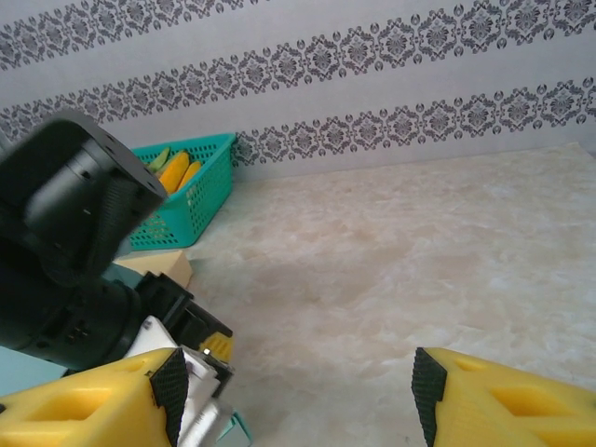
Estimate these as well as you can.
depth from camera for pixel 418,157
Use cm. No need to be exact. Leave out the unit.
65
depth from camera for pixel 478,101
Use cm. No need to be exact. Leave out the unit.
58
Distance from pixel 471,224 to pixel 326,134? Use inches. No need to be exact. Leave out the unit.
12
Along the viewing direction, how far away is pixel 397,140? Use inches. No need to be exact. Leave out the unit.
25
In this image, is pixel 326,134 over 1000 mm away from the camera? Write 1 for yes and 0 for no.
0
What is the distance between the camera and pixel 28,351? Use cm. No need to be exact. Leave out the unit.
19
